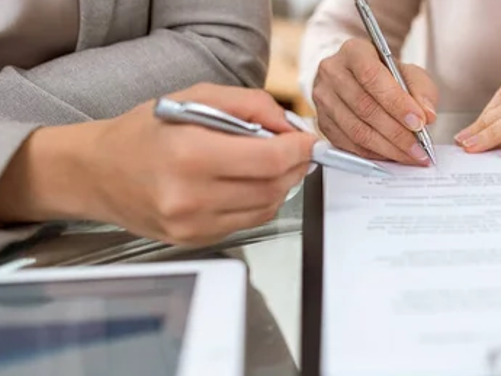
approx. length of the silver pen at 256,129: 12.8 centimetres
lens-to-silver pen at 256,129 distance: 68.7 centimetres
